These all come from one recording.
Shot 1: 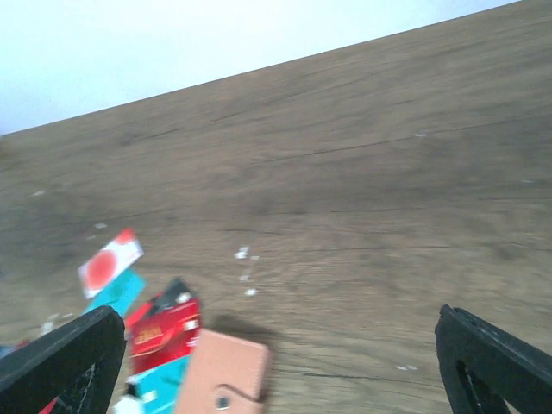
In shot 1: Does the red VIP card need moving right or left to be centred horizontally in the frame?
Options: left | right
right
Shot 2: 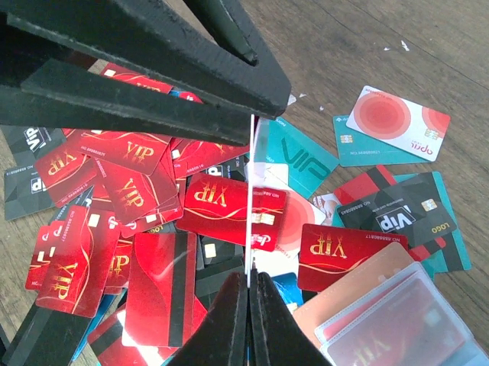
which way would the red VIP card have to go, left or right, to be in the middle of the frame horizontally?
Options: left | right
right
